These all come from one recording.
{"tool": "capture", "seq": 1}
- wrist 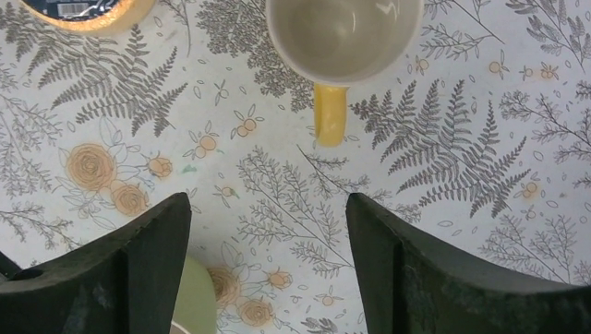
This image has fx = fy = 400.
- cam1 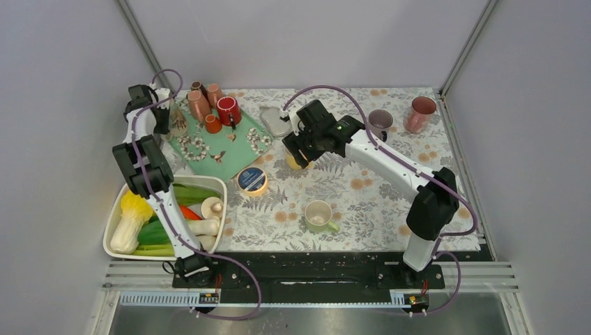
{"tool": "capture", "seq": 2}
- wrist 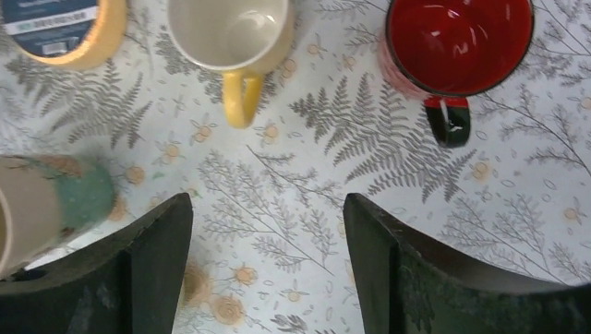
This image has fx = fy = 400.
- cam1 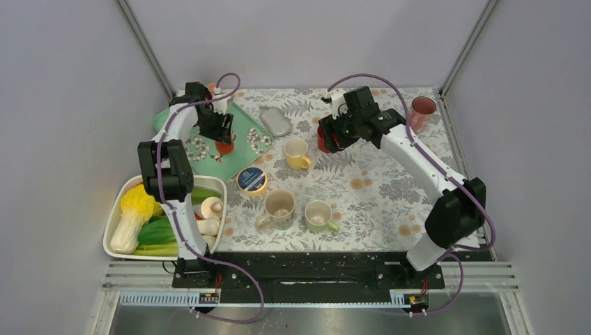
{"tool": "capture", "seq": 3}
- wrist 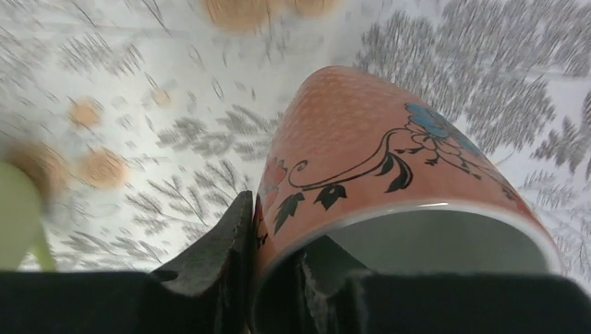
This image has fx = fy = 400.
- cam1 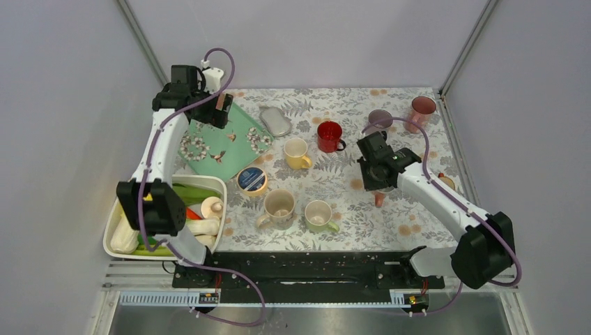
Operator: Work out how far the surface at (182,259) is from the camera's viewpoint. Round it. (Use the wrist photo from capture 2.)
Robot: 13 centimetres.
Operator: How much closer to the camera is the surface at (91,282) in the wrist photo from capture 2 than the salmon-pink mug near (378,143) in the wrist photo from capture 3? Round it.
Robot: 3 centimetres.
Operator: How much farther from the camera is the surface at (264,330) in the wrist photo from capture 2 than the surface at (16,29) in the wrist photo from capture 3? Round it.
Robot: 16 centimetres.
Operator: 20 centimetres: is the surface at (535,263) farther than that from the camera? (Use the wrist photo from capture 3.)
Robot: Nope.
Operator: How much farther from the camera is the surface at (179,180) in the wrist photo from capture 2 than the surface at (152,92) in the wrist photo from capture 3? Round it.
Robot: 13 centimetres.
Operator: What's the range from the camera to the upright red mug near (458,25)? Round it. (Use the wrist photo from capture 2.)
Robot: 32 centimetres.
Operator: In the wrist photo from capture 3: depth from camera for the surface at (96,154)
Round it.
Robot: 25 centimetres.
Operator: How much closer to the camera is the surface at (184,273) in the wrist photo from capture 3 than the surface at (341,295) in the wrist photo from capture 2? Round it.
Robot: 29 centimetres.
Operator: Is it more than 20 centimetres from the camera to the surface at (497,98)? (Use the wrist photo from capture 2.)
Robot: Yep.
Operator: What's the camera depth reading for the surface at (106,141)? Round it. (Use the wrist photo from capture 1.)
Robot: 31 centimetres.
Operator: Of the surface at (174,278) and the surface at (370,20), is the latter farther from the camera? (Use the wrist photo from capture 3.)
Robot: Yep.
